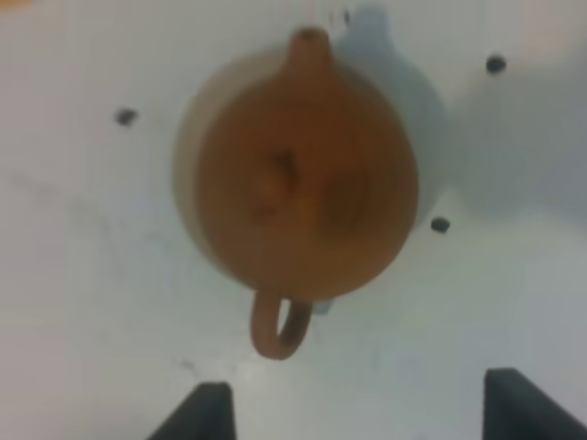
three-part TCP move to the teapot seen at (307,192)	7 mm left, 8 mm up, 105 mm forward.
